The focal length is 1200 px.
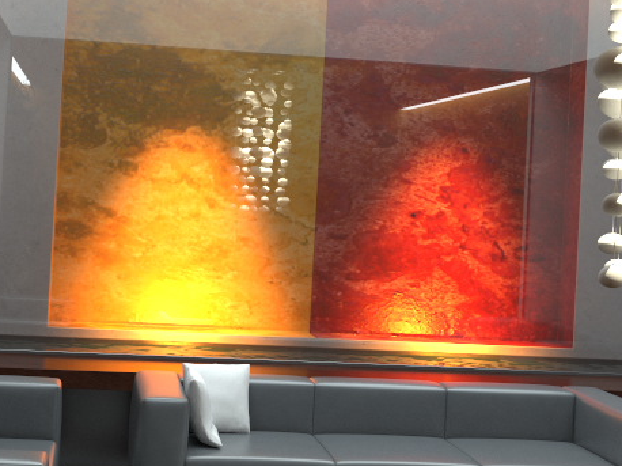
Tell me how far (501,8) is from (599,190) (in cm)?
138

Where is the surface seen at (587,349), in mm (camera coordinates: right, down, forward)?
(1831, 770, 8193)

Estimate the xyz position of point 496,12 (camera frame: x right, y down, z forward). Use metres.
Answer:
(1.23, -1.46, 7.99)

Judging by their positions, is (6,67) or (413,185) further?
(413,185)

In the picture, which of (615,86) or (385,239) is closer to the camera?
(615,86)

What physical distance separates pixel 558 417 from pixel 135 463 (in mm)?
2502

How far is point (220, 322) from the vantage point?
7750 mm

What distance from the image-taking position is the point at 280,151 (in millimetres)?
7773

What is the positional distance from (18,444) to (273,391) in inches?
58.0

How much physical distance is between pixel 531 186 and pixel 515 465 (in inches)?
93.3

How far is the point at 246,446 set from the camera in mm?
6249

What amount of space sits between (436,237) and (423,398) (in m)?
1.44

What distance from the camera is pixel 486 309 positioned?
8.06 metres

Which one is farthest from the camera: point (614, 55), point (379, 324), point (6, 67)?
point (379, 324)

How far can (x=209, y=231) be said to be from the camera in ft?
25.3

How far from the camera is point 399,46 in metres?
7.88

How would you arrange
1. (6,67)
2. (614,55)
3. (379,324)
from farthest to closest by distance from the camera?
(379,324) > (6,67) > (614,55)

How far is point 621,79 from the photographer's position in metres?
3.23

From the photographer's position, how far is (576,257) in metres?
8.15

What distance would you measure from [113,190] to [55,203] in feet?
1.23

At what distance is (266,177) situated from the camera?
7.76 metres

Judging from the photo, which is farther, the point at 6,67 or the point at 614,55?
the point at 6,67

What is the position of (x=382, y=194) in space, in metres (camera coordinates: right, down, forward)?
(0.46, -0.25, 7.90)
